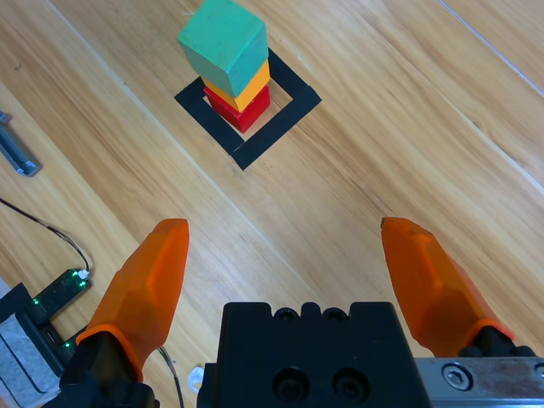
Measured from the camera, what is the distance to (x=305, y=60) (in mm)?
330

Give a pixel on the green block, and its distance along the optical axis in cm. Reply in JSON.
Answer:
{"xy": [223, 37], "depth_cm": 20.9}

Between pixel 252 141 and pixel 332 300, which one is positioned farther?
pixel 252 141

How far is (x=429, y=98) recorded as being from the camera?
319mm

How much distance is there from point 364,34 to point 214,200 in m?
0.219

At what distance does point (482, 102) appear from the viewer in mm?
317

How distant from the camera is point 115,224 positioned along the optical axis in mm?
318

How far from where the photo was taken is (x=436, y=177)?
0.310 meters

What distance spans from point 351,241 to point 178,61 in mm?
244

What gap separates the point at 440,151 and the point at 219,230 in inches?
8.66

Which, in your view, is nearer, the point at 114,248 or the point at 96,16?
the point at 114,248

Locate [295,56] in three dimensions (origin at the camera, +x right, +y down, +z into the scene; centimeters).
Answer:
(2.3, -14.5, 33.1)

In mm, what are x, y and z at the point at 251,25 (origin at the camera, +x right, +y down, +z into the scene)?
(-13, -111, 209)

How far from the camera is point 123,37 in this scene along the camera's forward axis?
0.342 metres

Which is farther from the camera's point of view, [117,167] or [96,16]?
[96,16]

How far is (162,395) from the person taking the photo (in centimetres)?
29.7

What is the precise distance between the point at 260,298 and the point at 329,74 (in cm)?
22.3

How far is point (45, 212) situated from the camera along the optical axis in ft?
1.057
